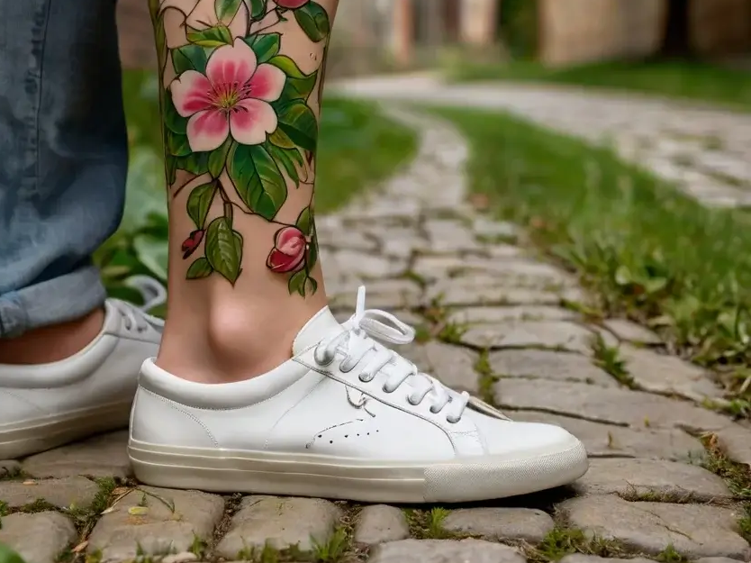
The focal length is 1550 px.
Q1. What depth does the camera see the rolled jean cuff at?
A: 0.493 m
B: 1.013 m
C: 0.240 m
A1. B

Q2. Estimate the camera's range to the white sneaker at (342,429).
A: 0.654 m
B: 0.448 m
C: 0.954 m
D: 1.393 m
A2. C

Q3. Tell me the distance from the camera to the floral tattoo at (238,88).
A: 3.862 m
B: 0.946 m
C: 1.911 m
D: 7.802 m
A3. B

